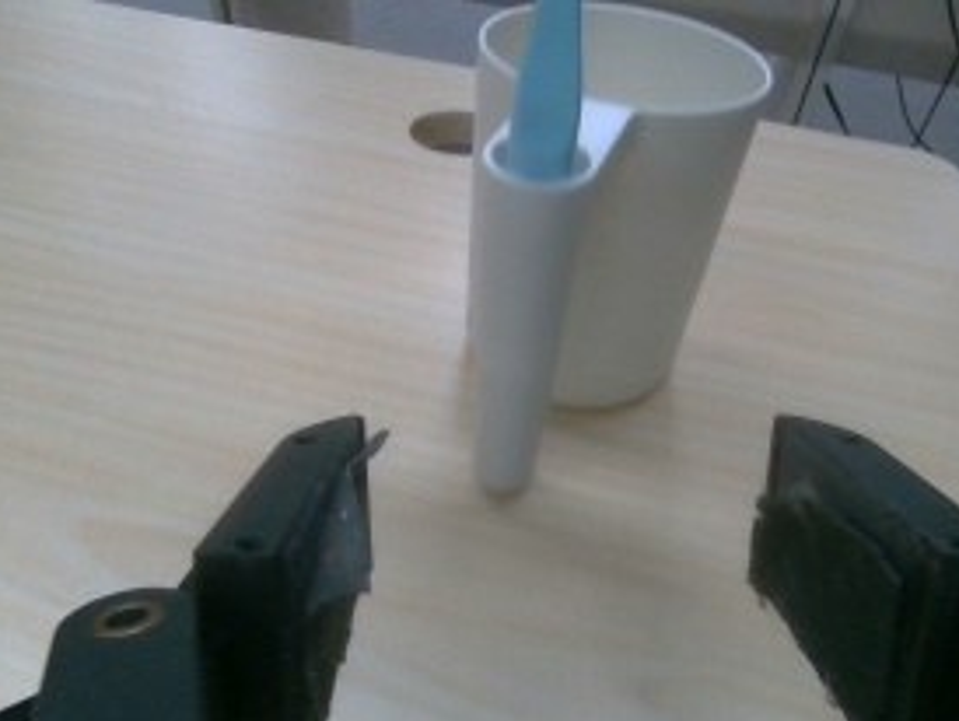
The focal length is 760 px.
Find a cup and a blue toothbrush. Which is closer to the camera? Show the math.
Cup: at (652, 211), depth ≈ 18.6 cm
Blue toothbrush: at (547, 89), depth ≈ 13.9 cm
Depths: 13.9 < 18.6
Answer: blue toothbrush
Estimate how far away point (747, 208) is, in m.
0.34
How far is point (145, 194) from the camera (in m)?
0.31
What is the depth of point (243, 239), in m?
0.29
